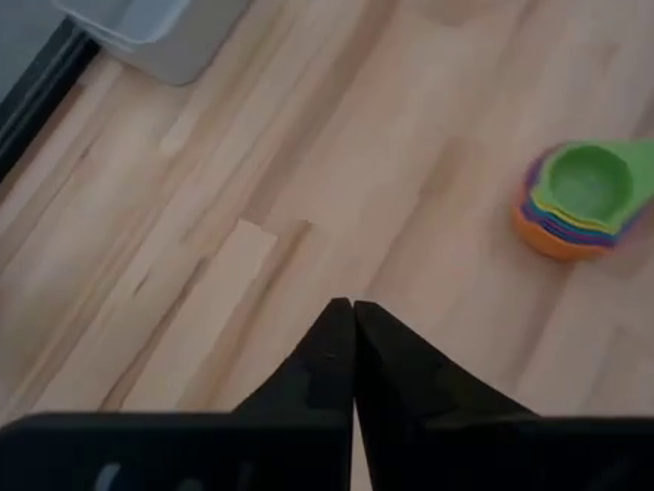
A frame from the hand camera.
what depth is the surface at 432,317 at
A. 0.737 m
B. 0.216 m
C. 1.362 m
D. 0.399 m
D
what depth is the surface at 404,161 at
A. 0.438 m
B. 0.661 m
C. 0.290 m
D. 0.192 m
A
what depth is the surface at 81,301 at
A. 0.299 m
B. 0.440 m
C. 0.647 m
B
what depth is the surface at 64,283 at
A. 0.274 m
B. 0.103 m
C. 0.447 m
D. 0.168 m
C
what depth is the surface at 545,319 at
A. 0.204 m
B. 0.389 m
B
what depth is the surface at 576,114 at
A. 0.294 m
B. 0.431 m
B
